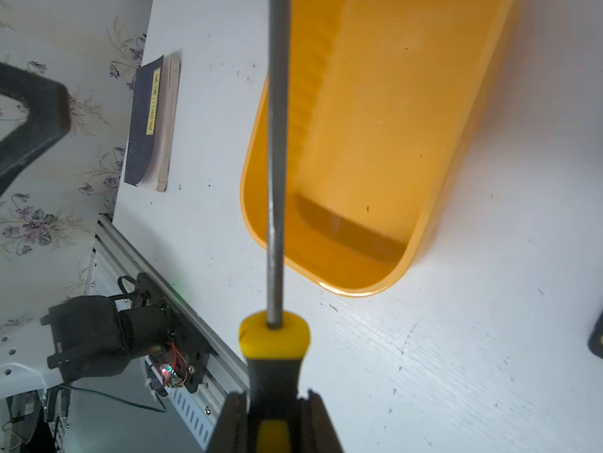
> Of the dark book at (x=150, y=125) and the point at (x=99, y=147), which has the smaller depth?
The dark book at (x=150, y=125).
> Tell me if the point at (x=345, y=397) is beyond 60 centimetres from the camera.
No.
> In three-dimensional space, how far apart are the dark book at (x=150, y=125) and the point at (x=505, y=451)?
~50.7 centimetres.
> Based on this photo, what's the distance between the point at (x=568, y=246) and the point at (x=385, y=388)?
~15.7 centimetres.
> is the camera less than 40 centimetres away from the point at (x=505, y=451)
Yes.
